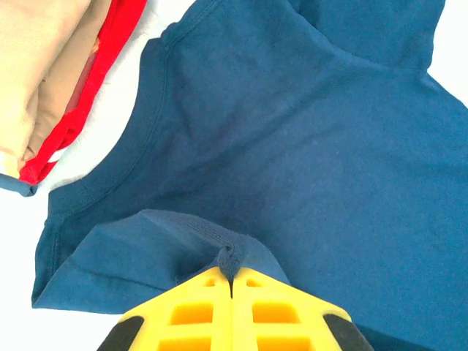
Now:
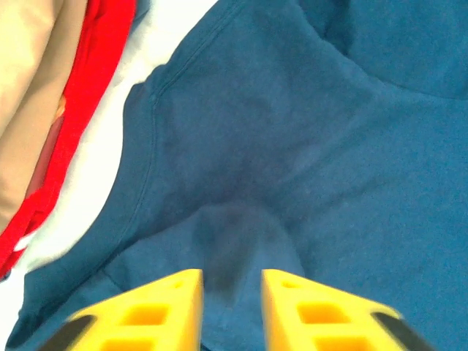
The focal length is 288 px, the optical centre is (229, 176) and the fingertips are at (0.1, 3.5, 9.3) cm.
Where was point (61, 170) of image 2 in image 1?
[90, 98]
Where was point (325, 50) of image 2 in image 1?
[299, 21]
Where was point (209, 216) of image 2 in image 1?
[205, 151]
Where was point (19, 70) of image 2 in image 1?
[77, 3]
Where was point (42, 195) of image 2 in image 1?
[75, 116]
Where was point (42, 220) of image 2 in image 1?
[72, 139]
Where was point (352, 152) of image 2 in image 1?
[319, 101]
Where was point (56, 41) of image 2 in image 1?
out of view
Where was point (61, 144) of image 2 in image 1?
[92, 77]
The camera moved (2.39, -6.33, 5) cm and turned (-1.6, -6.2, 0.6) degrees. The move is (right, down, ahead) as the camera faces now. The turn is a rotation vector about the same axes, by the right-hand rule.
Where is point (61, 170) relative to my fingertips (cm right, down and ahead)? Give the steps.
In image 1: (90, 98)
Lens distortion: small
Without the rotation = (90, 98) rotated by (1.6, 6.2, -0.6) degrees = (125, 94)
Disparity in y = 94 - 170 = -76 px
Pixels from centre = 94 - 176 = -82 px
Depth = (focal length × move down - pixels from centre × move ahead) / disparity = (288 × (-6.33) - (-82) × 5) / (-76) = (-1823.04 - (-410)) / (-76) = -1413.04 / (-76) = 18.6 cm
Right of the camera ≈ -11.0 cm
Down from the camera ≈ -0.4 cm
Offset = (right, down, depth) - fingertips = (-11.0, -0.4, 18.6) - (0.1, 3.5, 9.3) = (-11.1, -3.9, 9.3) cm
Between the fingers? no
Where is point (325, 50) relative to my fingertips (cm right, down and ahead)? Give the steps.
In image 1: (299, 21)
Lens distortion: small
Without the rotation = (299, 21) rotated by (1.6, 6.2, -0.6) degrees = (333, 4)
Disparity in y = 4 - 50 = -46 px
Pixels from centre = 4 - 176 = -172 px
Depth = (focal length × move down - pixels from centre × move ahead) / disparity = (288 × (-6.33) - (-172) × 5) / (-46) = (-1823.04 - (-860)) / (-46) = -963.04 / (-46) = 20.9 cm
Right of the camera ≈ 7.0 cm
Down from the camera ≈ -9.3 cm
Offset = (right, down, depth) - fingertips = (7.0, -9.3, 20.9) - (0.1, 3.5, 9.3) = (6.9, -12.8, 11.6) cm
Between the fingers? no
